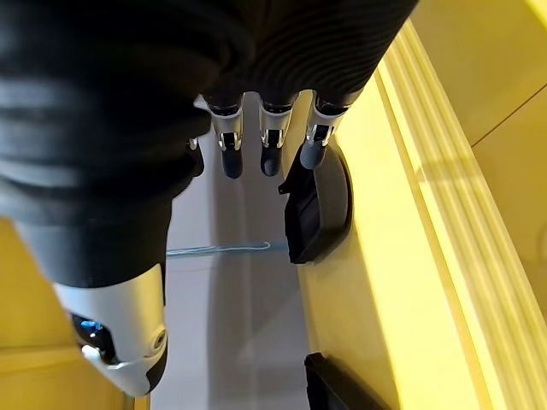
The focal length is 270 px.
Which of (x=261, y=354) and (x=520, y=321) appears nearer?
(x=520, y=321)

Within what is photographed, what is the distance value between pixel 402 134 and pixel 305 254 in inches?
7.74

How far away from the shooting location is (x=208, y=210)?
79.8 centimetres

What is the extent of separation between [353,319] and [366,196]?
15.3 centimetres

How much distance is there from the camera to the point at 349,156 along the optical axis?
31.3cm

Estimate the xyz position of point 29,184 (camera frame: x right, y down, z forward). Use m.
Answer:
(-0.045, -0.006, 0.053)

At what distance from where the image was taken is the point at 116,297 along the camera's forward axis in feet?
0.24

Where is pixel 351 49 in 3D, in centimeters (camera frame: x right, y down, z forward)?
(2.6, -4.8, 7.8)

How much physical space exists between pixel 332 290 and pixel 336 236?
10.2cm

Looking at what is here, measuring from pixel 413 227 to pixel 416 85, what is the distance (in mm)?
131

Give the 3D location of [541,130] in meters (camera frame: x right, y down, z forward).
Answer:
(0.407, -0.127, 0.385)

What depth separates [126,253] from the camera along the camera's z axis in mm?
66

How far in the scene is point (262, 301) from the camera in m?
0.73

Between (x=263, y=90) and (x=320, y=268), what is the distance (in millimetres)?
356

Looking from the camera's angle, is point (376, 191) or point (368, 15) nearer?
point (368, 15)

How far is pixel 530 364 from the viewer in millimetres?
170

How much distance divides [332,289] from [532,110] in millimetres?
401

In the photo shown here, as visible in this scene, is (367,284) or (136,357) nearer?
(136,357)

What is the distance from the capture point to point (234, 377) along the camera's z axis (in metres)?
0.68

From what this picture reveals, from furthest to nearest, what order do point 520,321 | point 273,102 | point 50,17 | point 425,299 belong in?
point 425,299, point 520,321, point 273,102, point 50,17

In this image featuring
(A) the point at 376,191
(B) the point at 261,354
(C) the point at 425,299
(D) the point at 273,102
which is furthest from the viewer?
(B) the point at 261,354

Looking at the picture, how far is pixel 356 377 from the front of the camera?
0.33m

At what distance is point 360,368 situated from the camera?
1.044ft
